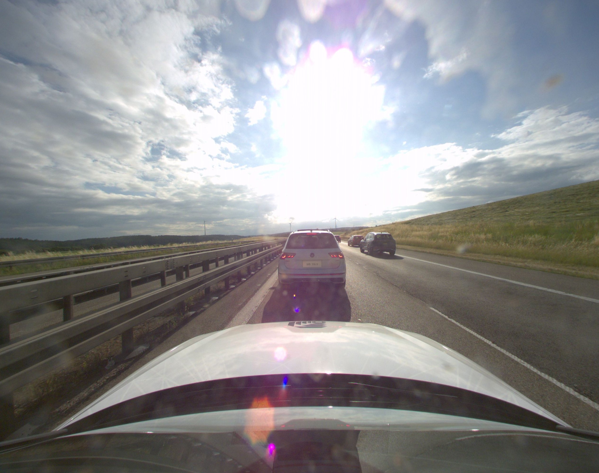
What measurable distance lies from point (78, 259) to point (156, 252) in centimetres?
824

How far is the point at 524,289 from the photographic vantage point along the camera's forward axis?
234 inches

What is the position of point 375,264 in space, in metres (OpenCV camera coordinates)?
(3.74, 1.34, 11.32)

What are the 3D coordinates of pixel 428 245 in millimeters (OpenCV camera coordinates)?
(13660, 956, 24155)

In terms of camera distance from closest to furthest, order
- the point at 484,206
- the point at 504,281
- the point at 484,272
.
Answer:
1. the point at 504,281
2. the point at 484,272
3. the point at 484,206

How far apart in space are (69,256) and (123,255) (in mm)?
4472

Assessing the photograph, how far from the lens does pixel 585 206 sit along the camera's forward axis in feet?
97.3

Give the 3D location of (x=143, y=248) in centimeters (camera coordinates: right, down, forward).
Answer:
(-1606, 118, 2406)

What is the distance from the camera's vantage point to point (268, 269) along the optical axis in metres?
10.1

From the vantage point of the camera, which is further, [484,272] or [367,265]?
[367,265]

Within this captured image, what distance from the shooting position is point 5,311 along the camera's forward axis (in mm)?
5978

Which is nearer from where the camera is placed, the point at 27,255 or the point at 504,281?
the point at 504,281

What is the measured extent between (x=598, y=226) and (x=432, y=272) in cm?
1967

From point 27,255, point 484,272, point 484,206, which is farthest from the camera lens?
point 484,206

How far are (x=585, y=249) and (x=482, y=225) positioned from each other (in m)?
25.2

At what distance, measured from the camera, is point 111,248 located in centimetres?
1952

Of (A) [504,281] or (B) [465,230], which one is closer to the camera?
(A) [504,281]

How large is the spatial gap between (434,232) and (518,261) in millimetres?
28270

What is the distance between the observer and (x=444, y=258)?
542 inches

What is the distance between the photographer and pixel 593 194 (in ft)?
120

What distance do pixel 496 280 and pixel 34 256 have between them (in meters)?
23.9

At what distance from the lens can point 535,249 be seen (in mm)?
12879

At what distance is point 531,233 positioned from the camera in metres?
21.6
